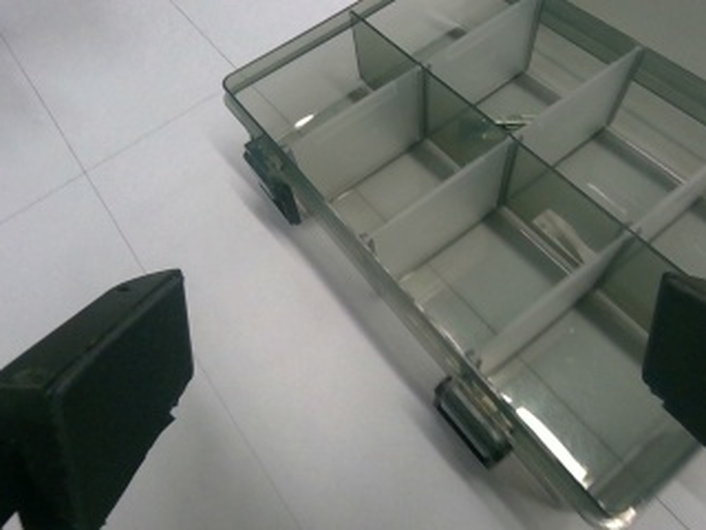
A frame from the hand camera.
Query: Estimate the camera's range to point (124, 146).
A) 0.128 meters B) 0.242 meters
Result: B
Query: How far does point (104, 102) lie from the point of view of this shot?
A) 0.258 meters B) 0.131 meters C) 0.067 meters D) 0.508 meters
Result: A
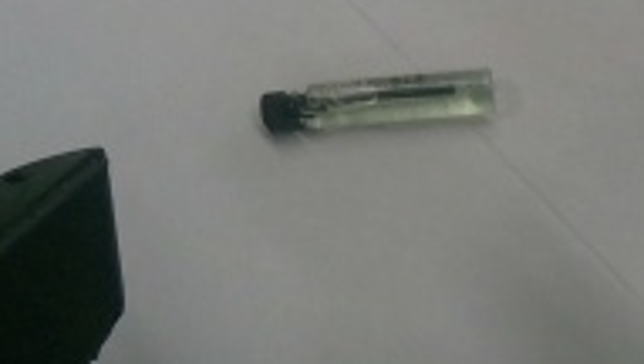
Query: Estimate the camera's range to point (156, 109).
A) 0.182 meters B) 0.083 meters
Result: A
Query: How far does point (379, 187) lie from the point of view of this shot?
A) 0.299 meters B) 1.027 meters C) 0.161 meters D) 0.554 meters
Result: C
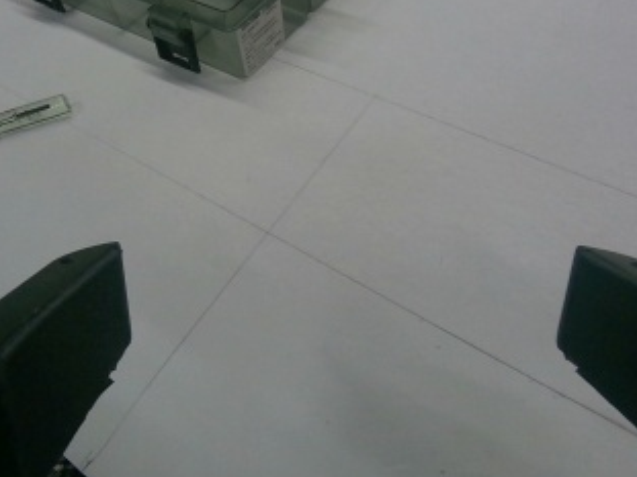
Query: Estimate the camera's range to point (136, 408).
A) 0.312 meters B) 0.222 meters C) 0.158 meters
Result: C
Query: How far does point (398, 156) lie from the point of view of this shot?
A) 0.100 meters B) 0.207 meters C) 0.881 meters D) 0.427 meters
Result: B
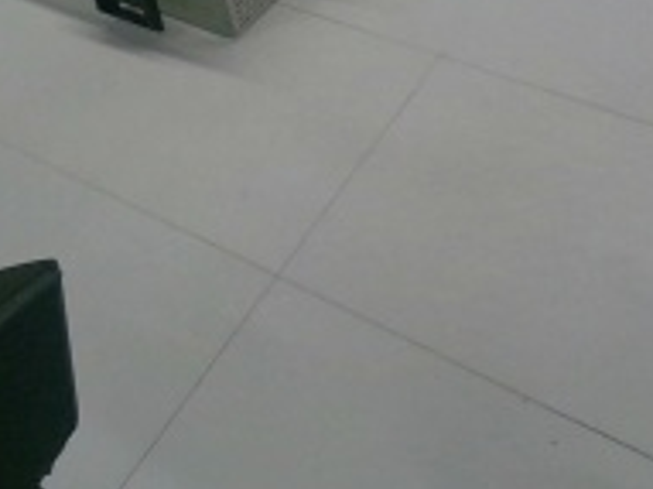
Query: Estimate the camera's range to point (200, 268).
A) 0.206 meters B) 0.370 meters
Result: A
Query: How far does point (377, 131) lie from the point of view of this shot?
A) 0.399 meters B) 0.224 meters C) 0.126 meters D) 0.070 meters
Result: B
